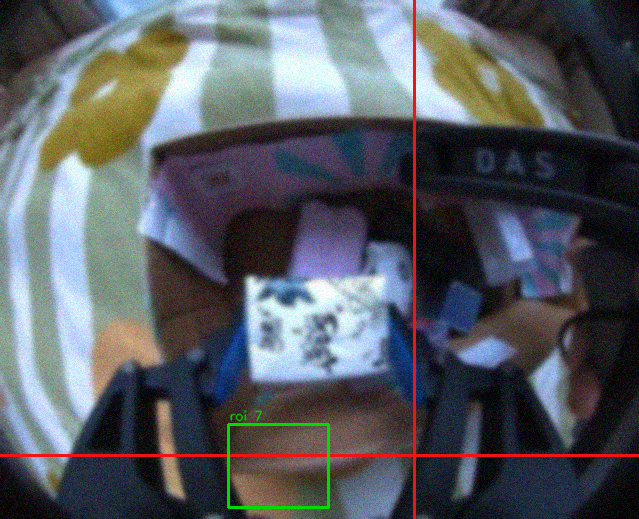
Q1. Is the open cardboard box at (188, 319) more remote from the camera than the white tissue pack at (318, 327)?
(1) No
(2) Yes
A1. (2)

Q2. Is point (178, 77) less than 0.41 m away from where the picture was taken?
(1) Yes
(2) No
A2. (1)

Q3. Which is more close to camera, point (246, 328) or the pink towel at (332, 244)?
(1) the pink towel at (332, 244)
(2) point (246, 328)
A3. (2)

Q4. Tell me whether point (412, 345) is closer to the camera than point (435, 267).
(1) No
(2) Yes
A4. (2)

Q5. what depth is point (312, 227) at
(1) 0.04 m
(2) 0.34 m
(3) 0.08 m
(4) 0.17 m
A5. (4)

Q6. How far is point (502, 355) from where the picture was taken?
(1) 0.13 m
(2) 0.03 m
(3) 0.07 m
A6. (1)

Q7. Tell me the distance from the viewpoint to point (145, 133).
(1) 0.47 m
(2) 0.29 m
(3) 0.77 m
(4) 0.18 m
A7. (4)

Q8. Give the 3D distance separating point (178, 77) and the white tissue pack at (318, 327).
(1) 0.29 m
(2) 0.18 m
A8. (1)

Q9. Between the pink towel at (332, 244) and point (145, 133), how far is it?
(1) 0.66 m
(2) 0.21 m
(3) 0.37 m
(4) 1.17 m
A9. (2)

